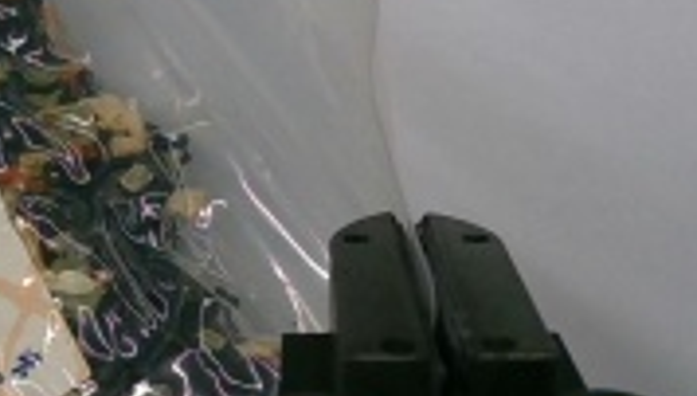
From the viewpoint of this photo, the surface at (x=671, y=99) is 0.15 m away.
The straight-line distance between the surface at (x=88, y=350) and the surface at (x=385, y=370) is 0.06 m.
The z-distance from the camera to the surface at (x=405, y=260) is 0.10 m.
